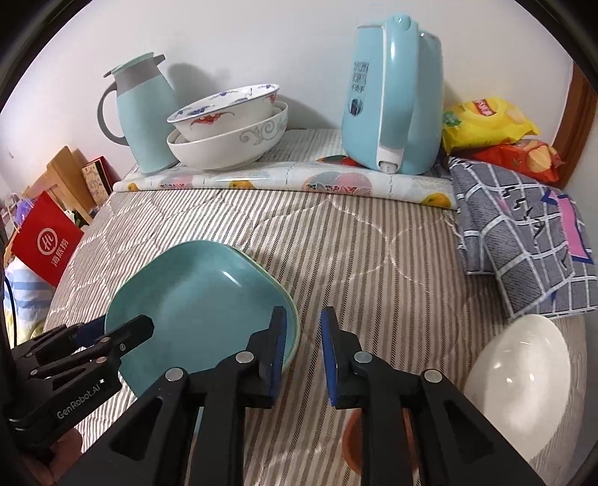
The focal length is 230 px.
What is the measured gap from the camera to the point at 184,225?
0.275m

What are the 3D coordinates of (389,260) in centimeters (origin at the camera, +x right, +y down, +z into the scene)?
(8.5, 0.5, 21.9)

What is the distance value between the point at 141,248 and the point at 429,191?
0.379m

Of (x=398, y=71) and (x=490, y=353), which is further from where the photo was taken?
(x=398, y=71)

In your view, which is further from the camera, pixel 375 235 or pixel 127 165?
pixel 127 165

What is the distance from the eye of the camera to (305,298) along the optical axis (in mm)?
205

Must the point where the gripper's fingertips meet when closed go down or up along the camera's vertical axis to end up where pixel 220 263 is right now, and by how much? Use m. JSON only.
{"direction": "up", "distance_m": 0.029}

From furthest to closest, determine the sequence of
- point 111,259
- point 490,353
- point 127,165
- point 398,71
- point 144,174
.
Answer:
point 127,165 > point 144,174 > point 111,259 > point 398,71 > point 490,353

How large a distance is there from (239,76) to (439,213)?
406 millimetres

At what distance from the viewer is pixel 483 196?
0.173m

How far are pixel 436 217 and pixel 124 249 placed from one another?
16.95 inches

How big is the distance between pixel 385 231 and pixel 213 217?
208 mm

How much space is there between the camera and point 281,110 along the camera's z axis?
1.027 ft

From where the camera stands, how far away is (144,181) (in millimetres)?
324

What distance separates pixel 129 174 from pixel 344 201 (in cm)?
46.9

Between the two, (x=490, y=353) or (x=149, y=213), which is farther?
(x=149, y=213)

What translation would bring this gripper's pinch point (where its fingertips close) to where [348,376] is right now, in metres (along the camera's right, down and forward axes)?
(0.014, 0.004, -0.061)

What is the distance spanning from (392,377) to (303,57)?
43.2 cm

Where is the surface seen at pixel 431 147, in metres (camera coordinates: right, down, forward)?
(0.165, -0.140, 0.242)

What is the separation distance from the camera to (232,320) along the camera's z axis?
0.626 ft

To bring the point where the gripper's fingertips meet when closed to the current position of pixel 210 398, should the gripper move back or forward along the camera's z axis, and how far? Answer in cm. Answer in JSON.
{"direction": "back", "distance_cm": 7.4}

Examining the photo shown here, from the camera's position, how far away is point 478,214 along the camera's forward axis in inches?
6.94

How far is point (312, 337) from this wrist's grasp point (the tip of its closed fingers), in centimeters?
6.4

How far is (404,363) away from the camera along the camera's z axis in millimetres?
162

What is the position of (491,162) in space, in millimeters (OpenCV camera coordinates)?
(274, -136, 233)

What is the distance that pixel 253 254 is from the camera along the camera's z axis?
0.780 feet

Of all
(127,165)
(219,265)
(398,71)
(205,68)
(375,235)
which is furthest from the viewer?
(127,165)
